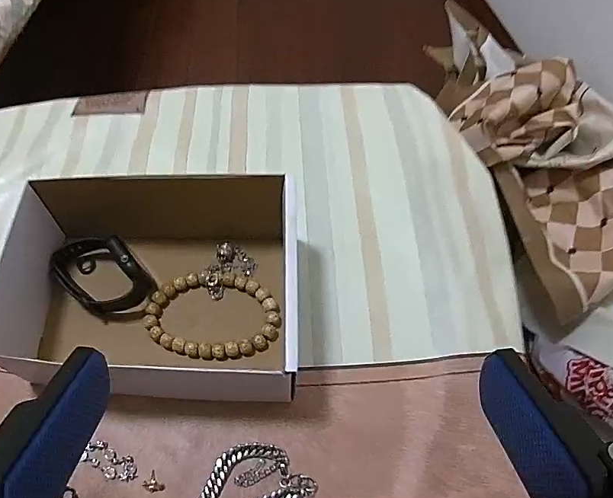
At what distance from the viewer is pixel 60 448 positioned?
7.6cm

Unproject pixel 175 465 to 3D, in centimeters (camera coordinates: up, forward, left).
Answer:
(-12.8, 24.7, 7.5)

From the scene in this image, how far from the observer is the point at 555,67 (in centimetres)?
63.7

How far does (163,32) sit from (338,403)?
47.38 inches

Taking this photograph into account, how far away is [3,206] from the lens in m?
0.330

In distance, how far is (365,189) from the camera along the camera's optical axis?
1.144ft

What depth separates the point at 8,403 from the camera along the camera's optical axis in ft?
0.836

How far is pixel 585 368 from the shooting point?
56.3 centimetres

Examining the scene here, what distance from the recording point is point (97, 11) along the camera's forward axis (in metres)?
1.229

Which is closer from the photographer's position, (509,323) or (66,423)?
(66,423)

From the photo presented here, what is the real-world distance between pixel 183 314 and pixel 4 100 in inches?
43.68

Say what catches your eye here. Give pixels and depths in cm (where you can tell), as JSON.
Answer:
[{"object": "small silver trinket", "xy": [226, 252], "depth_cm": 31.0}, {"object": "open cardboard box", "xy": [23, 237], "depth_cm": 25.8}, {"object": "black band", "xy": [103, 276]}, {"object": "checked cloth", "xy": [564, 161], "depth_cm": 63.2}, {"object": "heavy silver chain", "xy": [251, 485]}]

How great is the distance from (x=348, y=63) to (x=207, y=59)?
0.355 metres

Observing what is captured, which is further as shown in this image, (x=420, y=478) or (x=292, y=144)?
(x=292, y=144)

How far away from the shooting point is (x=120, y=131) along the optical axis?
1.225 ft

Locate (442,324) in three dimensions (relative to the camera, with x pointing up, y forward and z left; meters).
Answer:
(-0.050, 0.297, -0.089)

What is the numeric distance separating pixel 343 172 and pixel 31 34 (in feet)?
4.405

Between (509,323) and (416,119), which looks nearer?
(509,323)
